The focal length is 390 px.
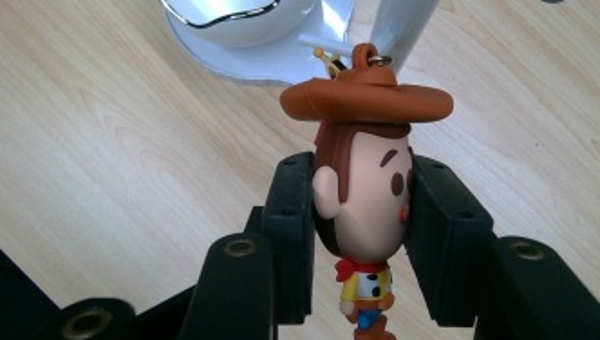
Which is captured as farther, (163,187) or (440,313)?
(163,187)

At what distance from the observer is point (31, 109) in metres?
0.36

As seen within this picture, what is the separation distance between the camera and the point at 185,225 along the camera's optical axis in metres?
0.34

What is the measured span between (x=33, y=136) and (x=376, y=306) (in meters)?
0.36

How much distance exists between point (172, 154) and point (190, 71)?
75mm

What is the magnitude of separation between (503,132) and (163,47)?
31.2 centimetres

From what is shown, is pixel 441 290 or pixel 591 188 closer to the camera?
pixel 441 290

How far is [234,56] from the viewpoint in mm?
339

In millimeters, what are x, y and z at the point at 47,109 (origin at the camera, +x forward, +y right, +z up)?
(356, -218, 53)

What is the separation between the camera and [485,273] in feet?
0.24

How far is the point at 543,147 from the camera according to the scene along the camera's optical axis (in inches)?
13.23

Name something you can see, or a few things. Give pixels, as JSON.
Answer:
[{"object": "white stand", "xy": [416, 4]}]

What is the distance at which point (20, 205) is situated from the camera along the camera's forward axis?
35.0 cm

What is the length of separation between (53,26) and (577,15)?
1.559 feet

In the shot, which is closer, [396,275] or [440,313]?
[440,313]

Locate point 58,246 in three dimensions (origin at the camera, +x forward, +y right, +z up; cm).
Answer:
(34.5, -20.3, -6.5)

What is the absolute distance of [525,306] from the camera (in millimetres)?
57

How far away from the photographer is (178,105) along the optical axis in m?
0.35
